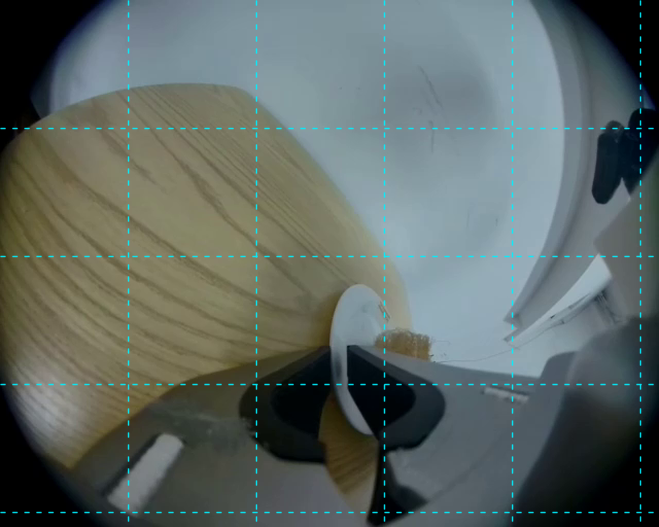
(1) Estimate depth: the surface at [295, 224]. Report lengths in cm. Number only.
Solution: 15
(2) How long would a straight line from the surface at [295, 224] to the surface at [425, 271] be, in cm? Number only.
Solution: 48
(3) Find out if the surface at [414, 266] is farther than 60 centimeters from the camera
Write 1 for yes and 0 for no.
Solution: 0
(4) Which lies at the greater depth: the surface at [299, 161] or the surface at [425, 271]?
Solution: surface at [425, 271]
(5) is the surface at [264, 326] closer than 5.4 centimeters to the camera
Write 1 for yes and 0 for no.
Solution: 0
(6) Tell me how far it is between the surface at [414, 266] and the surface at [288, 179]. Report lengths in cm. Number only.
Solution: 44
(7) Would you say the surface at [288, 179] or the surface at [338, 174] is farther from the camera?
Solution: surface at [338, 174]
